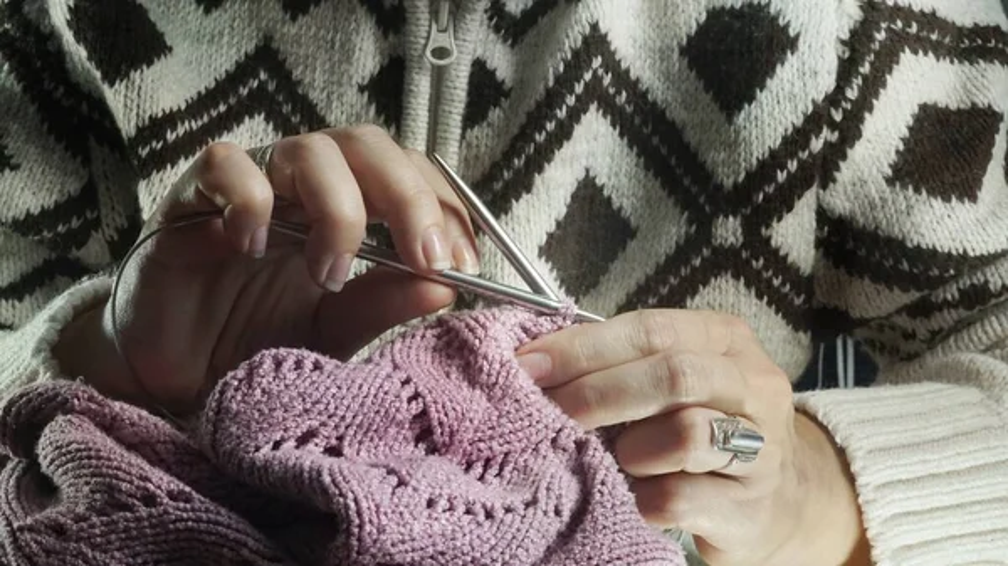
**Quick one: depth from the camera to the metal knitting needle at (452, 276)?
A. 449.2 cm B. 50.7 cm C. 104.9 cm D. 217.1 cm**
B.

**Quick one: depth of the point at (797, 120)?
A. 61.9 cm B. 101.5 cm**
A.

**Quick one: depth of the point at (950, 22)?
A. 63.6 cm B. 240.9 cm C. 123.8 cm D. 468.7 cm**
A.

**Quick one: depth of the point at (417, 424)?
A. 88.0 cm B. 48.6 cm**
B.

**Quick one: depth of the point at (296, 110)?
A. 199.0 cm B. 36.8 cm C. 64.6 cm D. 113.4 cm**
C.

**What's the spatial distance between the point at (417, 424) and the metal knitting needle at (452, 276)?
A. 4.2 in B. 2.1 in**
B.

